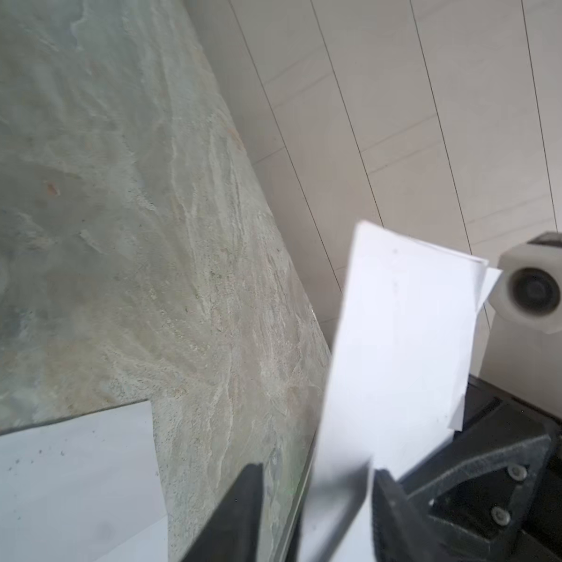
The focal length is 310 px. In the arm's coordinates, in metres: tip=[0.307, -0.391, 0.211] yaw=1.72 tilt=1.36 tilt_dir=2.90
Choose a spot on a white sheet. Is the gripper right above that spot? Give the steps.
White sheet: pixel (49, 492)
Where the gripper would land: (313, 481)
Error right in the image ≈ 0.021 m (measured in the arm's xy plane; from this camera angle, the point appears left of the landing spot)
Error up in the image ≈ 0.015 m (measured in the arm's xy plane; from this camera angle, the point appears below the landing spot)
Image right, in the arm's axes = (cos(yaw), sin(yaw)) = (cos(1.72), sin(1.72)) = (-0.149, 0.989)
Image up, in the arm's axes = (-sin(yaw), cos(yaw)) = (-0.989, -0.149)
Move = error right · image right + error up · image up = 0.021 · (-0.149, 0.989) + 0.015 · (-0.989, -0.149) = (-0.018, 0.019) m
New position = tip + move = (0.307, -0.391) + (-0.018, 0.019) = (0.289, -0.372) m
Length of the move = √((-0.018)² + 0.019²) = 0.026 m
Lined up (within 0.02 m)? 0.026 ≥ 0.02, so no
